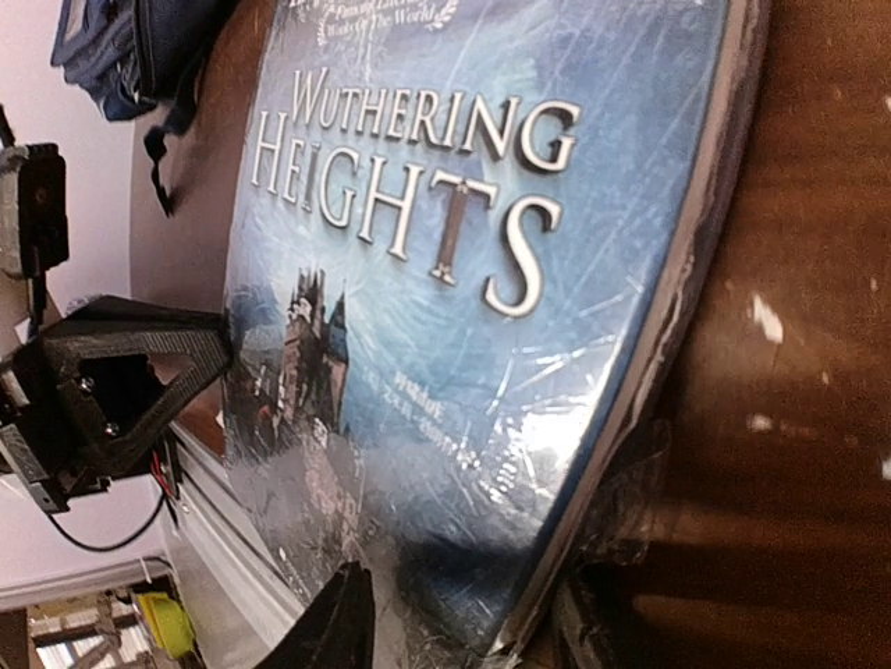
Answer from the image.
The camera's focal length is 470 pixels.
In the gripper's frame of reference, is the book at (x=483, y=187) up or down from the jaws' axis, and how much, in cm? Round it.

Up: 8 centimetres

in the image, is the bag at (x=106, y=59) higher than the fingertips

Yes

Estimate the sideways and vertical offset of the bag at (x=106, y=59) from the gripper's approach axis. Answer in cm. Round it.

Left: 28 centimetres; up: 18 centimetres

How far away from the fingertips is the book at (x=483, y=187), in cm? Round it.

About 8 centimetres

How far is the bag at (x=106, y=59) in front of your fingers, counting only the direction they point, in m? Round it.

About 0.26 metres

